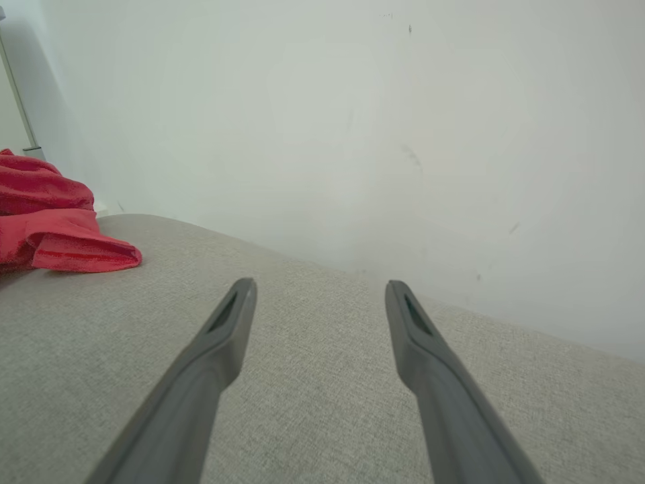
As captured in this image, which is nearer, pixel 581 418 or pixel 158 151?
pixel 581 418

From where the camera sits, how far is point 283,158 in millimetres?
615

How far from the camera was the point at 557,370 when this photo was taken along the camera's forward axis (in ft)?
0.651

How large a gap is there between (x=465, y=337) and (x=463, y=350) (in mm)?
16

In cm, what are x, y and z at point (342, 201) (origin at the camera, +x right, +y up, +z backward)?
(3.4, 7.1, -58.1)

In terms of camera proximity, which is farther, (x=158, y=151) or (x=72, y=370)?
(x=158, y=151)

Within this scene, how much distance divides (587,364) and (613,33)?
0.346 metres

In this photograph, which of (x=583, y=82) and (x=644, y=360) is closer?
(x=583, y=82)

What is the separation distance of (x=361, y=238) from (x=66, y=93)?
967 millimetres

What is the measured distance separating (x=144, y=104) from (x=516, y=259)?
82.9cm

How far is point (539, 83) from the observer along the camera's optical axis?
0.382m

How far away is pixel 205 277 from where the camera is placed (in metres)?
0.296

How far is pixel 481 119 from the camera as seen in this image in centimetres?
42.6

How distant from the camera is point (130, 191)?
944mm

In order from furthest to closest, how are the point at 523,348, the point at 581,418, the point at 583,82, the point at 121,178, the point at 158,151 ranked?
the point at 121,178, the point at 158,151, the point at 583,82, the point at 523,348, the point at 581,418

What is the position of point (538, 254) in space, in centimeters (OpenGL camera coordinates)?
(29.6, -1.7, -44.3)

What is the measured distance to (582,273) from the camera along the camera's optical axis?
0.423 meters

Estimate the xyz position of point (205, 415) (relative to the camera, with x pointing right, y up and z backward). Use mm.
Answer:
(-25, -37, -68)

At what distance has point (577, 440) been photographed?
5.92 inches

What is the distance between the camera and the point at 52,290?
277mm

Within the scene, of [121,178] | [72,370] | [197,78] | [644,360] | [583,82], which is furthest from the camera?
[121,178]

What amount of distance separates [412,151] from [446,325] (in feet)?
1.031

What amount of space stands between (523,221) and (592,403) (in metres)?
0.315
